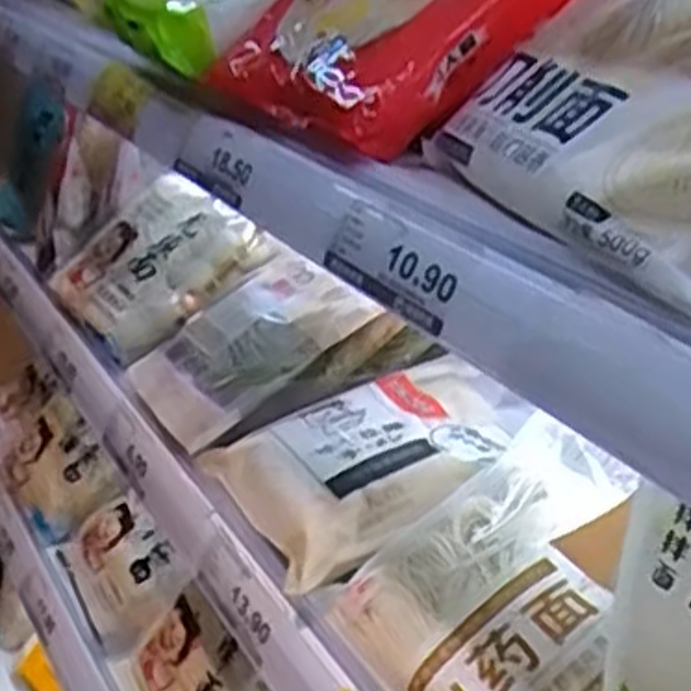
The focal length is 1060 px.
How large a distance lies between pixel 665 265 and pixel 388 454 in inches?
11.76

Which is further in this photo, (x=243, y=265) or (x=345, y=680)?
(x=243, y=265)

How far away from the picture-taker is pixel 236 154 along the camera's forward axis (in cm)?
55.2

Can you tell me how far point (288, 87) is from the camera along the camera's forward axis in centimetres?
52.8

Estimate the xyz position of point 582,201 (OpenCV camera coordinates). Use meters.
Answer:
(0.085, -0.052, 0.385)

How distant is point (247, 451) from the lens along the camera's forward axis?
2.214 feet

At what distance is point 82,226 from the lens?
921 millimetres

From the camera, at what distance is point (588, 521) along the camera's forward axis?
55.1 centimetres

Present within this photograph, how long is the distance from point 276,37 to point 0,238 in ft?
1.968

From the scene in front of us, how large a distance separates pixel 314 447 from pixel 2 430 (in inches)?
25.50

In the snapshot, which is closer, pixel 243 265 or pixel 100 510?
pixel 243 265

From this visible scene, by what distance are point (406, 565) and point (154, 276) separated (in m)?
0.368

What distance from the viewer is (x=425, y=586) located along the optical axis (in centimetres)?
54.4

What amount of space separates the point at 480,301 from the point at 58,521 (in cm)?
71.7

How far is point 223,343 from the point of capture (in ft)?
2.427

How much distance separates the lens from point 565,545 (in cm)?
54.4

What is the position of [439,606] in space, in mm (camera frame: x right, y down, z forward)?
(46, 127, 529)

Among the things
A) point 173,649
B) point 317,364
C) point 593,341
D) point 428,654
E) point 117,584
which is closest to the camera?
point 593,341

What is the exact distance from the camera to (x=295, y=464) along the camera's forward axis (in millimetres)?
630

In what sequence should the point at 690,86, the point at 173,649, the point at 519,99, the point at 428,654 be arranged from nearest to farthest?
the point at 690,86 → the point at 519,99 → the point at 428,654 → the point at 173,649

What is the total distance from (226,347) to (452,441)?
187 mm

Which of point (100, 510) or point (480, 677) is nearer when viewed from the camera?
point (480, 677)

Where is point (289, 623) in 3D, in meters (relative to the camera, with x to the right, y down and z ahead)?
(-0.031, 0.151, 0.585)
